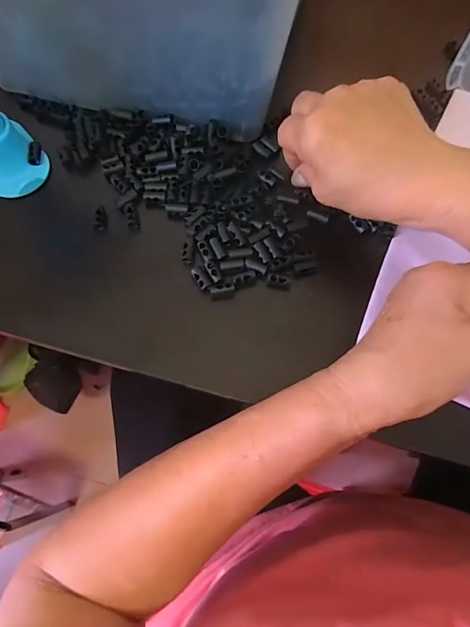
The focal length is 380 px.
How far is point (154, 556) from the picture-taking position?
0.221 meters

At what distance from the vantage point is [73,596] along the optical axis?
0.734 feet

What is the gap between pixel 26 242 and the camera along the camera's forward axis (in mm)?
406

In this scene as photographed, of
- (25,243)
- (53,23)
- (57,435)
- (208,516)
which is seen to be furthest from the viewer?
(57,435)

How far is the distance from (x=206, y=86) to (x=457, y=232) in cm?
20.2

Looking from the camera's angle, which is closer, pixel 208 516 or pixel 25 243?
pixel 208 516

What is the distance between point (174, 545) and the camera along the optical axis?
220 millimetres

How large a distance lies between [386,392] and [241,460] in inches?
3.46

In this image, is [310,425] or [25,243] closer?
[310,425]

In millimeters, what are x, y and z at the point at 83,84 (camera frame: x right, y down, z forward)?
(-128, -193, 323)

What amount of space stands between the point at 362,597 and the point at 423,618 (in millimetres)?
34

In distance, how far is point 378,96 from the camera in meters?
0.235

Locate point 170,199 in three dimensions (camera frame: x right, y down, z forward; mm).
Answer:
(-52, -92, 309)

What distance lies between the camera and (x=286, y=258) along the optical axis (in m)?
0.290

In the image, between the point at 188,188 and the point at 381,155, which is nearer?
the point at 381,155

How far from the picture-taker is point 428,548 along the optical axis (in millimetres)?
299

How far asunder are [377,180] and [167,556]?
251 millimetres

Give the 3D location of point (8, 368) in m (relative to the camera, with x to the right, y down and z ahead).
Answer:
(-0.578, 0.140, 0.979)

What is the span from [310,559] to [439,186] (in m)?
0.262

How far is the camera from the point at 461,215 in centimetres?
21.2

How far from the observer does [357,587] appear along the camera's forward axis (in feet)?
0.796

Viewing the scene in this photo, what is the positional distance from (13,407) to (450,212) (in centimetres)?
103.7

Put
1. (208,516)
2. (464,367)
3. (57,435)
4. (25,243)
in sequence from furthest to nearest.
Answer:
1. (57,435)
2. (25,243)
3. (208,516)
4. (464,367)
